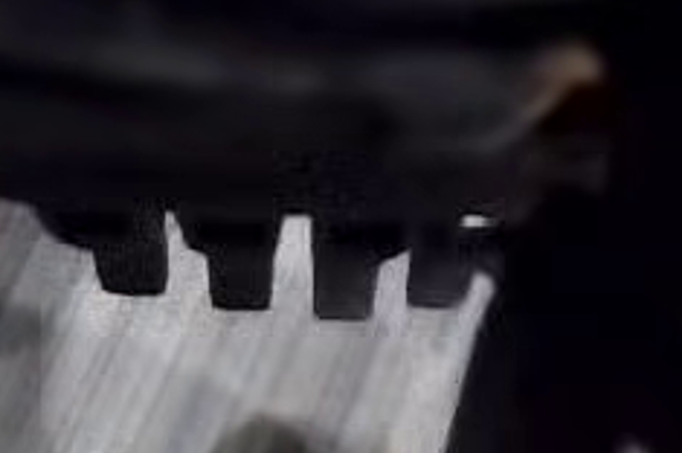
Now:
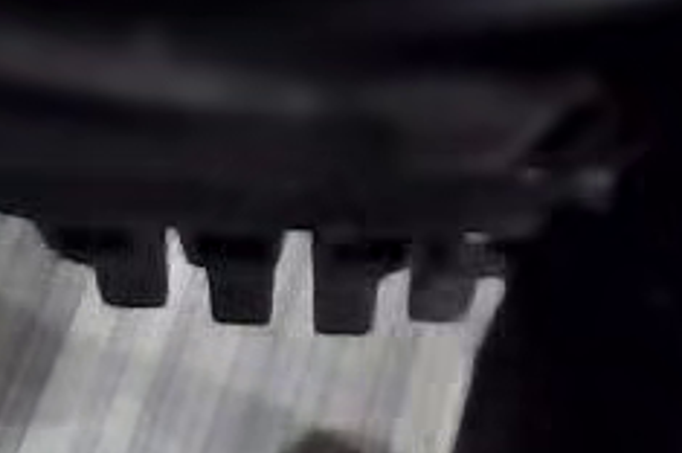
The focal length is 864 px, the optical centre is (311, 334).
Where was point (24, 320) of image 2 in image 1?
out of view
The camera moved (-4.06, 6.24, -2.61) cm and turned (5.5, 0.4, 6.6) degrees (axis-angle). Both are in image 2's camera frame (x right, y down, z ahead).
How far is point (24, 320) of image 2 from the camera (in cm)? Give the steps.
Same point in image 1: out of view, so can't triangulate
Depth ≈ 62.2 cm
